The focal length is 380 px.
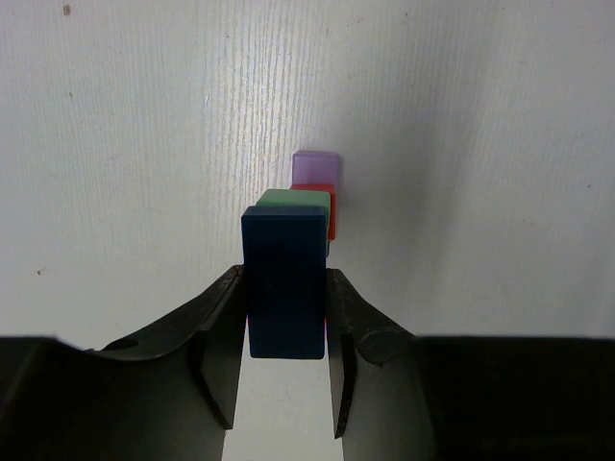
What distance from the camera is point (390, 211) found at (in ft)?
0.935

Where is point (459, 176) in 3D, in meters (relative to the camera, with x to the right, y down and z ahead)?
(0.116, -0.042, 0.274)

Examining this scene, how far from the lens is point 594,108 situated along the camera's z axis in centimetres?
25.5

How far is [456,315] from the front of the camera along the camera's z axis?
0.306 meters

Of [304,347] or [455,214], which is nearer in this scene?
[304,347]

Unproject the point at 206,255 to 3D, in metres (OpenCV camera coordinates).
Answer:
(-0.076, 0.018, 0.305)

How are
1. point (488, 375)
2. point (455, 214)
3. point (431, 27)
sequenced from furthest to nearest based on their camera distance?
point (455, 214) > point (431, 27) > point (488, 375)

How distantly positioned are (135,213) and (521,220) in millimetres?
297

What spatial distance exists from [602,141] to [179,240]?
31.9 centimetres

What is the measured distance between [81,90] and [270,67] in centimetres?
14.1

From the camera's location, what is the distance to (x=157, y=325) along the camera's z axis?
0.089m

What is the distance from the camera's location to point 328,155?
25.7 centimetres

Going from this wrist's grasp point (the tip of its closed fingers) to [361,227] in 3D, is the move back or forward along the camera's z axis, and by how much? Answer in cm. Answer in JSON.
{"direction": "forward", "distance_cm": 14.0}

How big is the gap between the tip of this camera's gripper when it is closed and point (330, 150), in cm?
15.0

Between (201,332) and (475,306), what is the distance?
27.6 cm

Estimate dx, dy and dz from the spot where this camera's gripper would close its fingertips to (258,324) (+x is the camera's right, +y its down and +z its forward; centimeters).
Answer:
(-1.1, 1.9, 0.2)

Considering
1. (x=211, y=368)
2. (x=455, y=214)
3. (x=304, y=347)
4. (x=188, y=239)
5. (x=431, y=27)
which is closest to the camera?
(x=211, y=368)

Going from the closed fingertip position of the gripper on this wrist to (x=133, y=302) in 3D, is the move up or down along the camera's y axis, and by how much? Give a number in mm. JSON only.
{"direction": "down", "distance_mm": 42}

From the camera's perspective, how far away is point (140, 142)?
28.2 centimetres

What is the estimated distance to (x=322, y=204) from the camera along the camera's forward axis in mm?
155

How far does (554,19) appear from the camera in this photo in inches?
9.51

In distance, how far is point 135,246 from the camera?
12.08 inches

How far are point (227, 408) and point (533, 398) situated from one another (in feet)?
0.312

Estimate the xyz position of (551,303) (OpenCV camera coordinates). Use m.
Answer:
(0.200, 0.056, 0.298)

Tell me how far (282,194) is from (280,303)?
4.7 centimetres

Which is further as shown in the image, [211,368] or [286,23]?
[286,23]

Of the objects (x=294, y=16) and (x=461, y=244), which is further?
(x=461, y=244)
